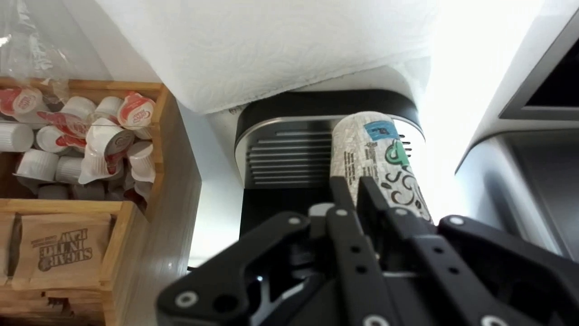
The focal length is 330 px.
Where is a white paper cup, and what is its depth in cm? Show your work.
Position in the image: (16, 134)
Edges: (17, 123), (17, 151)
Size in pixels = 151 - 123 = 28 px
True size: about 2.7 cm
Distance from the camera = focal length * true size / size in pixels = 330 * 2.7 / 28 = 31.8 cm
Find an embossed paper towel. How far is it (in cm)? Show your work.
Position in the image: (234, 51)
Edges: (142, 56), (424, 56)
Size in pixels = 424 - 142 = 282 px
True size: about 24.4 cm
Distance from the camera = focal length * true size / size in pixels = 330 * 24.4 / 282 = 28.6 cm
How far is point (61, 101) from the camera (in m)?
0.315
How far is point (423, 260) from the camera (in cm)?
9.3
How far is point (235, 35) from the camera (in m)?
0.271
